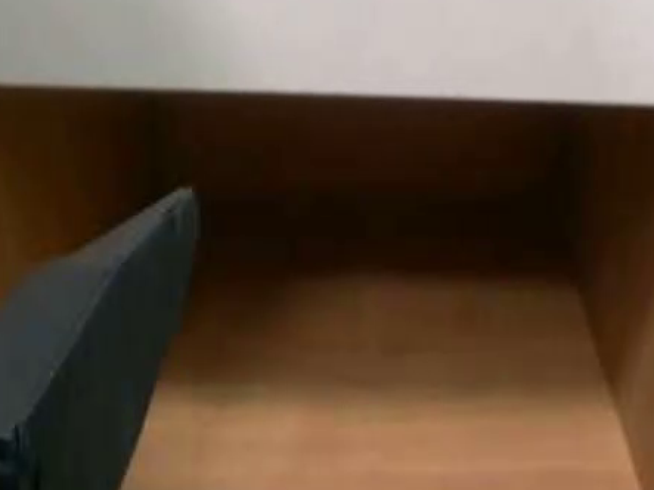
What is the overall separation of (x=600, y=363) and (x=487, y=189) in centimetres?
19.1

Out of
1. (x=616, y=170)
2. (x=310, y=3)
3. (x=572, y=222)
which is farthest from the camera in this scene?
(x=572, y=222)

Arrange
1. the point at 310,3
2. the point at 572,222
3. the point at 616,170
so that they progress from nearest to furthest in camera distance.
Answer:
the point at 310,3 → the point at 616,170 → the point at 572,222

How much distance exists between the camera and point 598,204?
528mm

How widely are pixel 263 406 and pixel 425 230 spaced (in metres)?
0.208

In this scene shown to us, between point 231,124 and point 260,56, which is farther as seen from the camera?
point 231,124

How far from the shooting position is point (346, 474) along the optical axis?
1.528 ft

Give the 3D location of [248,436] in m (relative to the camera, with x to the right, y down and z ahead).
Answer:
(-0.050, 0.094, 0.490)

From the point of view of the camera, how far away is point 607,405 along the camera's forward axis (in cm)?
49.3

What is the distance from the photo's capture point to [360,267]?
1.997ft

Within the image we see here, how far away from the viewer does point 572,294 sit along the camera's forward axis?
57.1 cm

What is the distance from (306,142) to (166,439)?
0.254 meters

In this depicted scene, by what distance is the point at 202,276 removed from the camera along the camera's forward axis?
60.7 centimetres

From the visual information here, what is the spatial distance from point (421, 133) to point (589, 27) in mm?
348

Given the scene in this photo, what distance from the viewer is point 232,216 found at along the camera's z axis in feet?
2.182

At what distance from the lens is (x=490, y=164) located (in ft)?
2.155

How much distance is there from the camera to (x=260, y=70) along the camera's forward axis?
0.322m

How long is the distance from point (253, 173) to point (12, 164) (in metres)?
0.300

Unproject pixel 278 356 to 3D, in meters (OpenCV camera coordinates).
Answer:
(-0.034, 0.061, 0.541)

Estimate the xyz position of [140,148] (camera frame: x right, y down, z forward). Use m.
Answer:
(-0.151, -0.060, 0.612)

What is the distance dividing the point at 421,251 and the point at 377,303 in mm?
67

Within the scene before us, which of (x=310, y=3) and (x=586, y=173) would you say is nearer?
(x=310, y=3)
